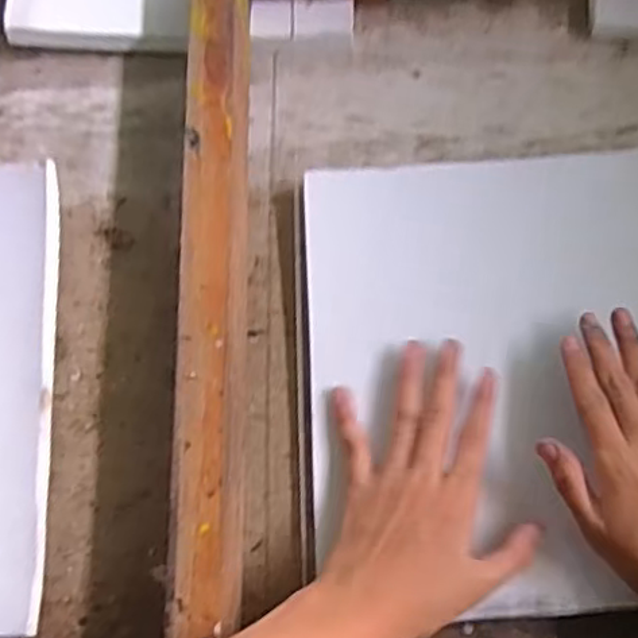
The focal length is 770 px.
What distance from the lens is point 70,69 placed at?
55.6 centimetres

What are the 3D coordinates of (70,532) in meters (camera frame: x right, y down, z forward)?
(-0.134, 0.120, 0.449)

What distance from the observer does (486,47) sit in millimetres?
520

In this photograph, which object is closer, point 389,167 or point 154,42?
point 389,167

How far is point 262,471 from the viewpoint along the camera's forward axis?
446 millimetres

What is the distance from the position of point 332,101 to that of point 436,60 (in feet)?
0.245

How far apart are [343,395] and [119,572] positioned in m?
0.157

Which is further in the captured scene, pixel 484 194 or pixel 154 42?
pixel 154 42

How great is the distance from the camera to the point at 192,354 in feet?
1.385

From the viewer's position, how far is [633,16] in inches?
19.68

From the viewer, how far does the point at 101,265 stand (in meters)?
0.505

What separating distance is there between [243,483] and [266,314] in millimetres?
104

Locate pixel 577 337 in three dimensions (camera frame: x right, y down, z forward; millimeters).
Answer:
(142, 10, 406)

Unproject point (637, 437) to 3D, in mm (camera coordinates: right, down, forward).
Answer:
(162, 60, 367)

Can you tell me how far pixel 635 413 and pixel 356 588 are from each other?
6.57 inches

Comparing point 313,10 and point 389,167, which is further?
point 313,10

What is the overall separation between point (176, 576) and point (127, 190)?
250mm

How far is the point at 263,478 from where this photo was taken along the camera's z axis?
444 millimetres

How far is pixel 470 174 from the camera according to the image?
0.483 meters

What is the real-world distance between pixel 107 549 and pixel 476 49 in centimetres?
38.6

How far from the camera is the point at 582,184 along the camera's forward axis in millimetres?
462
